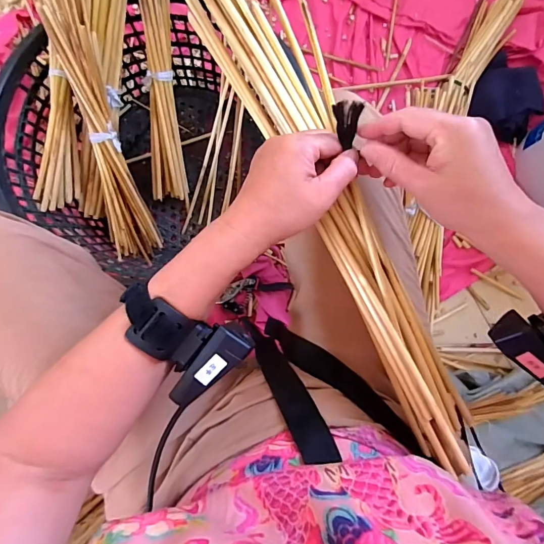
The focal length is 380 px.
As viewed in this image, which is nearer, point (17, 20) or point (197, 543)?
point (197, 543)

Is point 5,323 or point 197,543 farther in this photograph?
point 5,323

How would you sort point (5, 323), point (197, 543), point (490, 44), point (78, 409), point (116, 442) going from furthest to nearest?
point (490, 44) > point (5, 323) > point (116, 442) > point (78, 409) > point (197, 543)

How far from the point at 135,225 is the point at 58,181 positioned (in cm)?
14.1

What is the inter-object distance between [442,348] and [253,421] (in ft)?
1.79

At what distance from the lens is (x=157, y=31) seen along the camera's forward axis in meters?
0.59

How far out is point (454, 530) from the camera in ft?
0.72

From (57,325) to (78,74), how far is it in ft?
1.33

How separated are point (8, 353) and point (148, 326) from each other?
6.59 inches

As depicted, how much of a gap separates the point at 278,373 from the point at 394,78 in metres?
0.70

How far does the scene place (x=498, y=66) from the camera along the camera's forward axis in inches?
29.47

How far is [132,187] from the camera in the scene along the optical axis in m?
0.67

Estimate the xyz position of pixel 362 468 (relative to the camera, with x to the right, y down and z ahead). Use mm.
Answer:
(63, 130, 272)

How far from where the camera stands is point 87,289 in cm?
40.1

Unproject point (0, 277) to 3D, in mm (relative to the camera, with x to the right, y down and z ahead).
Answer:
(-238, 1, 349)

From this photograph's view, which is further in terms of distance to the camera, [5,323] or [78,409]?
[5,323]

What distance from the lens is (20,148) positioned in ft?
2.05

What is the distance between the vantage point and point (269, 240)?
289 mm

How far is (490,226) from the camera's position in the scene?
0.838 feet

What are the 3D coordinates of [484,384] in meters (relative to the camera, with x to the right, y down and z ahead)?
(0.395, 0.200, 0.714)

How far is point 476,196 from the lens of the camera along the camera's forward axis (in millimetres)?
247

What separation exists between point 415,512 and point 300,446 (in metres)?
0.11

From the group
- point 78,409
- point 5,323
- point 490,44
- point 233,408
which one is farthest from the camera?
point 490,44
